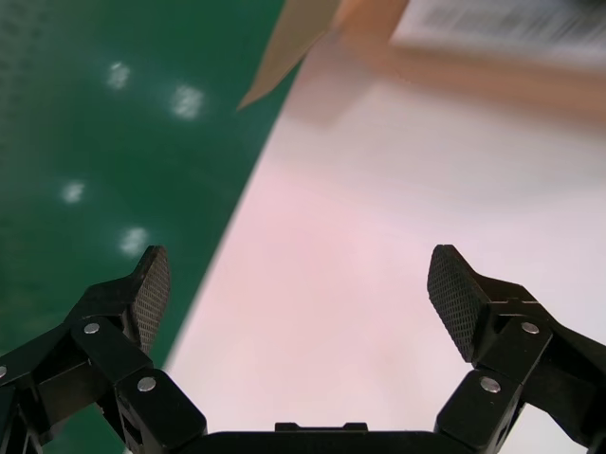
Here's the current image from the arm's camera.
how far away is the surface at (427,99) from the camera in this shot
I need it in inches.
10.3
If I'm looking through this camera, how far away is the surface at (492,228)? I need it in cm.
23.1
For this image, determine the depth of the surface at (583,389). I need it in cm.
9.9
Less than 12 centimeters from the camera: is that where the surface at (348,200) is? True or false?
false
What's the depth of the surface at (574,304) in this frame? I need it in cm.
20.7
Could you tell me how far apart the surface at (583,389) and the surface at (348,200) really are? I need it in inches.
7.7
